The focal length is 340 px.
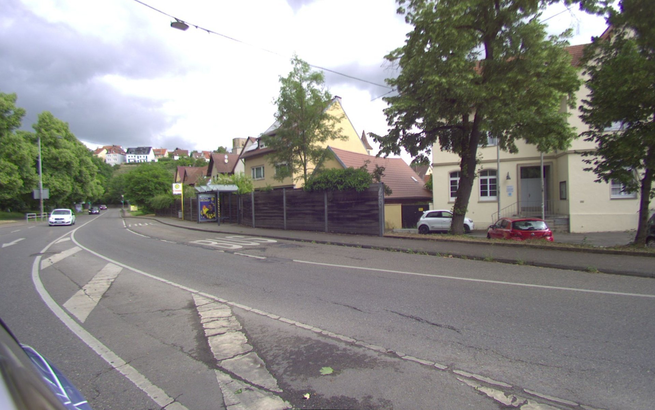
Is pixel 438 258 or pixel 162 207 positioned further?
pixel 162 207

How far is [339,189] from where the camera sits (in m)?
14.3

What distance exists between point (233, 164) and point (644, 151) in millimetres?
55979

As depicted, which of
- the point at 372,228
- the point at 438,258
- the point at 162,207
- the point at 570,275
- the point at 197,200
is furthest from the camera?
the point at 162,207

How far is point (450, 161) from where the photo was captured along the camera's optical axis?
24402 mm

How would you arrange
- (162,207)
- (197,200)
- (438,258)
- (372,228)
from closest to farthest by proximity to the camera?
(438,258) < (372,228) < (197,200) < (162,207)

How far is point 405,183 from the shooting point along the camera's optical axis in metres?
34.1

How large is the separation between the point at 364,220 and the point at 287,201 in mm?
5120

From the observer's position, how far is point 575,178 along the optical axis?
1953cm

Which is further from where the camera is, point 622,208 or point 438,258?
point 622,208

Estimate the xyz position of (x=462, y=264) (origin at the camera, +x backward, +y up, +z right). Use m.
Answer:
(-8.12, -1.40, 3.34)

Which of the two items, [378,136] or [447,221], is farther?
[447,221]

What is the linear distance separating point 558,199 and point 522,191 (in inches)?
84.9

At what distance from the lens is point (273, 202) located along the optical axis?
18.3 metres

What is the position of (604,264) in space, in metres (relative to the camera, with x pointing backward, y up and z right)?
(-7.07, -1.23, 5.86)

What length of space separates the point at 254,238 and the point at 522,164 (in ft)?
59.9

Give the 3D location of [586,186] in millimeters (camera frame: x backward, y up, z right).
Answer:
(-19336, 954, 14983)

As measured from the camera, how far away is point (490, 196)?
2369 cm

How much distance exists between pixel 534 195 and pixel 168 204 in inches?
1434

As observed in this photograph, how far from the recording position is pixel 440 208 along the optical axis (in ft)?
81.0

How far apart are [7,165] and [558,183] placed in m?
47.3

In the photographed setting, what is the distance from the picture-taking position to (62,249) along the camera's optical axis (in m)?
13.1

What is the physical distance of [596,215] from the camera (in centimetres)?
1912
